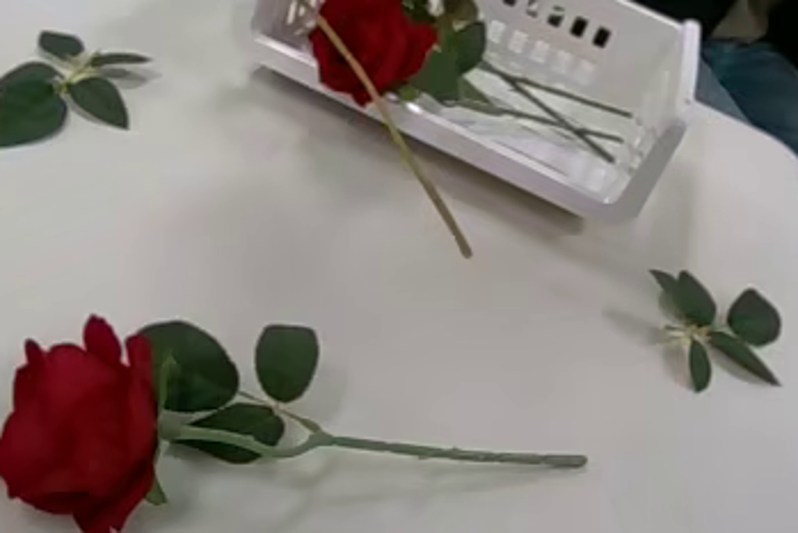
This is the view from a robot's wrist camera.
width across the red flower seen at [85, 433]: 6.4 cm.
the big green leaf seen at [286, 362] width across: 3.0 cm.
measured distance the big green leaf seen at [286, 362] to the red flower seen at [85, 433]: 11.3 cm.
